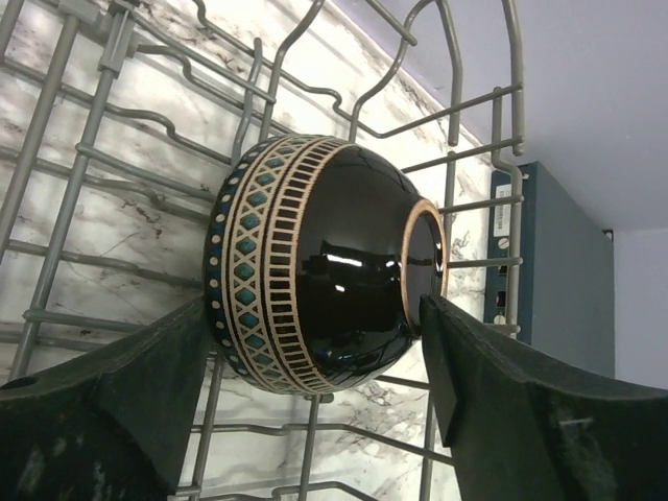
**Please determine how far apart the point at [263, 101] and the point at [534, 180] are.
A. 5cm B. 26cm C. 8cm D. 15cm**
B

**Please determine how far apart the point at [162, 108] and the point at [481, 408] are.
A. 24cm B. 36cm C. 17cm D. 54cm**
C

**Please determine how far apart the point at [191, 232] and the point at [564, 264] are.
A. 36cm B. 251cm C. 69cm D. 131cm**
A

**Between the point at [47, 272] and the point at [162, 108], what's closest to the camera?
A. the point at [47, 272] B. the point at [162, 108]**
A

